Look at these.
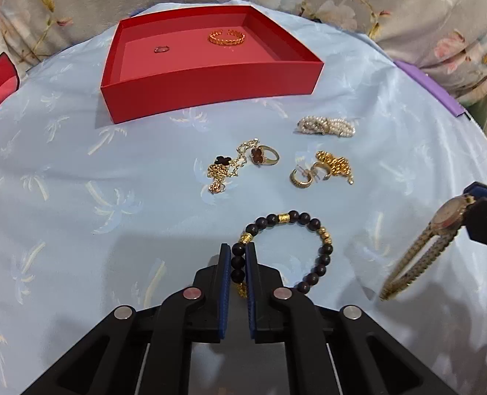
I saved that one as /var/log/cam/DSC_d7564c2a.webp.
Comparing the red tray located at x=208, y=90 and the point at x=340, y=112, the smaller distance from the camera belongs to the red tray located at x=208, y=90.
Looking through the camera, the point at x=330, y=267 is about 13.4cm away.
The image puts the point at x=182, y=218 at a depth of 14.5cm.
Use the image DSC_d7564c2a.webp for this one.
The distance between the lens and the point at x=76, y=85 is 23.8cm.
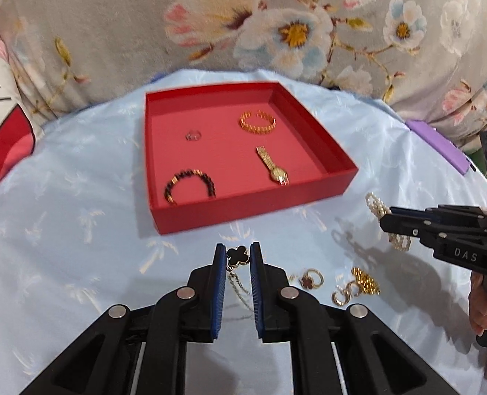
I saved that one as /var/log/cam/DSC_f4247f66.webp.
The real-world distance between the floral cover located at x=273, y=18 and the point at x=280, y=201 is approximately 36.7cm.
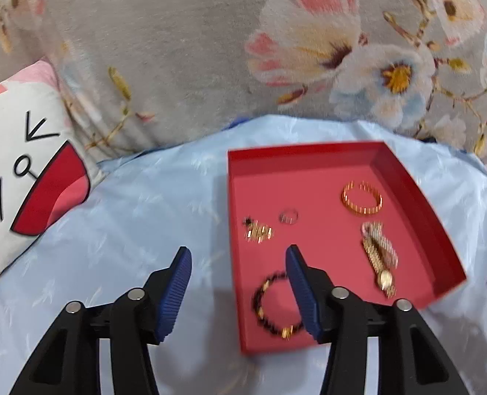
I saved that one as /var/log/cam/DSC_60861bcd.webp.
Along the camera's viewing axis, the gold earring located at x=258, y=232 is 26.0cm out.
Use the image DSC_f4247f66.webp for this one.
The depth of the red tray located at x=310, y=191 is 25.0cm.
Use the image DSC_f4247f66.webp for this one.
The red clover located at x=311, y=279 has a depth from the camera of 19.3cm.
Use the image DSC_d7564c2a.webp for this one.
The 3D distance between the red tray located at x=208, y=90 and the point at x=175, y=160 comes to 8.6cm.
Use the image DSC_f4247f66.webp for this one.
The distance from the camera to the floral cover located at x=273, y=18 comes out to 33.9cm.
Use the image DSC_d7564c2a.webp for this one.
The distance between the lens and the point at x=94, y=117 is 20.4cm.
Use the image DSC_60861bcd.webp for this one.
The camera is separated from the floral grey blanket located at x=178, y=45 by 27.0cm.
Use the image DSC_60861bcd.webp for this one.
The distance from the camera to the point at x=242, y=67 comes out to 30.4cm.
